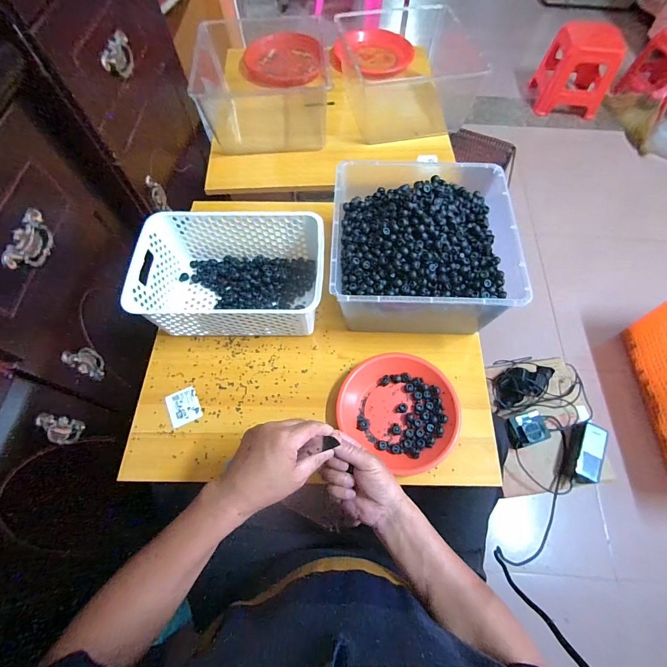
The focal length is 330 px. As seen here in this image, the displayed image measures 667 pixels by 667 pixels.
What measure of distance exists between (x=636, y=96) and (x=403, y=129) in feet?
5.317

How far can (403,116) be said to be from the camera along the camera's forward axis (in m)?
0.894

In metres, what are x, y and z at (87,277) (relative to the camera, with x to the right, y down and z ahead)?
(-0.398, -0.088, 0.570)

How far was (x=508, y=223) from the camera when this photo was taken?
552 millimetres

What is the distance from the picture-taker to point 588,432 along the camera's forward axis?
741 millimetres

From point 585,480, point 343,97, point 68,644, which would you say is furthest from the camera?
point 343,97

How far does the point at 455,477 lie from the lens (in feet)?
1.653

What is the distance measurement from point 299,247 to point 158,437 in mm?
417

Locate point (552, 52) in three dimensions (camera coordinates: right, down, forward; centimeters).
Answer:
(109.3, -138.1, 170.3)

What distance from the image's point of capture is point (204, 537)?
0.336 m

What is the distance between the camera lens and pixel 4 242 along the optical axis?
1.425 ft

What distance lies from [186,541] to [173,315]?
0.334 metres

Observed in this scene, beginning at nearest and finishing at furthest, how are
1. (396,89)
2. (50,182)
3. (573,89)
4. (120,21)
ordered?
(50,182)
(120,21)
(396,89)
(573,89)

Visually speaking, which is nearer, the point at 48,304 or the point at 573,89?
the point at 48,304

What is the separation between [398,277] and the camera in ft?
1.803

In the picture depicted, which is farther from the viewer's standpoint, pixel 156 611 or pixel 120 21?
pixel 120 21

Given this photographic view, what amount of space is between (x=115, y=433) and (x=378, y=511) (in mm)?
490

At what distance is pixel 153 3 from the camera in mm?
696

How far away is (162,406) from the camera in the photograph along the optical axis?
57.1 cm

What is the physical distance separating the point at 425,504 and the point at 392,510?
0.507 ft

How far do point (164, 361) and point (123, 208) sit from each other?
0.914 feet

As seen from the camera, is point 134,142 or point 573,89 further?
point 573,89

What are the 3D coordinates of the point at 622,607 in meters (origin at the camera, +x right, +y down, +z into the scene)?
(0.789, 0.748, 0.830)
